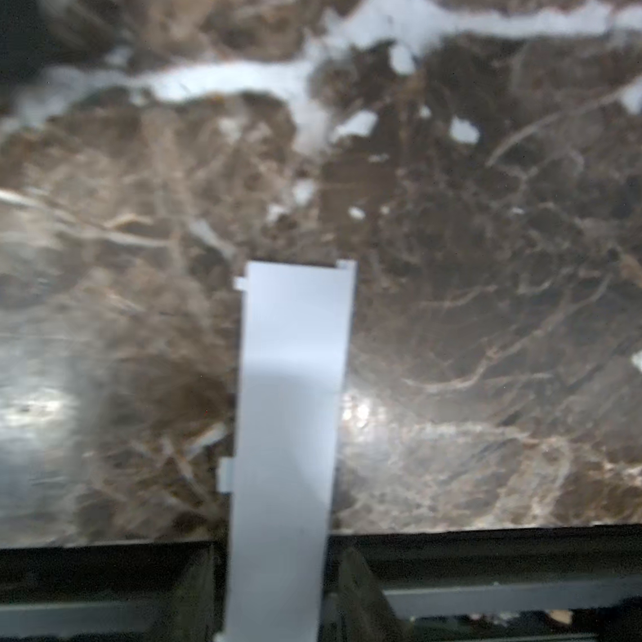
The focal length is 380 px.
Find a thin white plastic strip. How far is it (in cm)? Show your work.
Location: (299, 300)
Edge pixels: (234, 460), (335, 464)
Size in the image = √((335 - 234)² + (464 - 460)²) = 101 px
True size ≈ 2.4 cm
Distance = focal length × true size / size in the image = 380 × 2.4 / 101 = 9.0 cm
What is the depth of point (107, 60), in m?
0.075
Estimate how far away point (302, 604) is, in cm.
9.8
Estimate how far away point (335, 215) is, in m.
0.084
